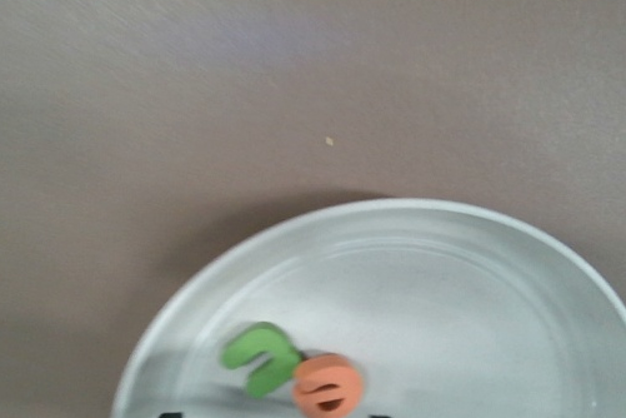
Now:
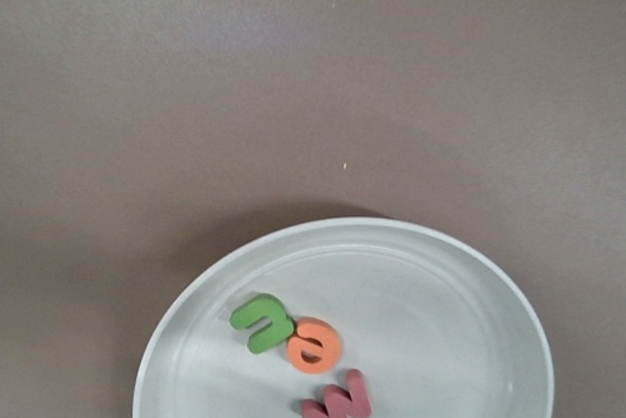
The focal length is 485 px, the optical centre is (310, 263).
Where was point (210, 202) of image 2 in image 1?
[168, 216]
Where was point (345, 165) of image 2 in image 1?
[330, 141]
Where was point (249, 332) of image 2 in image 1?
[246, 370]
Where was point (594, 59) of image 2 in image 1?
out of view
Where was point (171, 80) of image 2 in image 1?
[90, 71]
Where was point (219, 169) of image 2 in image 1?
[171, 173]
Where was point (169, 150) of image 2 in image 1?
[105, 160]
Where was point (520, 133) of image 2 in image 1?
[552, 58]
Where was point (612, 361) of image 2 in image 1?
out of view
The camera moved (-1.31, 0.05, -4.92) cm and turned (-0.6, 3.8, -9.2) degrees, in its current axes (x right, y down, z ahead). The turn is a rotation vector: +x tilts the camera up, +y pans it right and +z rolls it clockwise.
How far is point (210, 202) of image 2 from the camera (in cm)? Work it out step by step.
Match in image 1: (168, 216)
Lens distortion: small
Corrected for the turn = (168, 216) rotated by (0.6, -3.8, 9.2) degrees = (142, 185)
Parallax in x = 142 - 210 = -68 px
Pixels from centre = 142 - 310 = -168 px
Depth = (focal length * move right - pixels from centre * move ahead) / parallax = (485 * (-1.31) - (-168) * (-4.92)) / (-68) = (-635.35 - 826.56) / (-68) = -1461.91 / (-68) = 21.5 cm
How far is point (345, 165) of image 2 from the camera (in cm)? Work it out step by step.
Match in image 1: (330, 141)
Lens distortion: small
Corrected for the turn = (330, 141) rotated by (0.6, -3.8, 9.2) degrees = (318, 138)
Parallax in x = 318 - 345 = -27 px
Pixels from centre = 318 - 310 = 8 px
Depth = (focal length * move right - pixels from centre * move ahead) / parallax = (485 * (-1.31) - 8 * (-4.92)) / (-27) = (-635.35 - (-39.36)) / (-27) = -595.99 / (-27) = 22.1 cm
